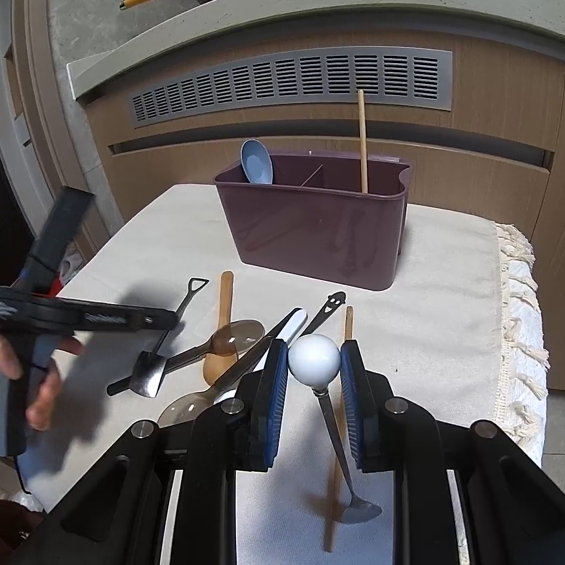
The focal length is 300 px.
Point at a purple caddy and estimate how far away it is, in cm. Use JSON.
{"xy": [316, 229], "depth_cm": 26.5}
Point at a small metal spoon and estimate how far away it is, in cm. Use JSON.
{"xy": [314, 362], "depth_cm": 10.7}
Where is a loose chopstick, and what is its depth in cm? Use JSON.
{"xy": [348, 321], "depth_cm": 26.3}
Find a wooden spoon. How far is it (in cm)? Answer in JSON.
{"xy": [226, 301], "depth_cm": 29.2}
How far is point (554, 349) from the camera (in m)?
0.460
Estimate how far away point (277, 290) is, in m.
0.302
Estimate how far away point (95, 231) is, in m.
0.631
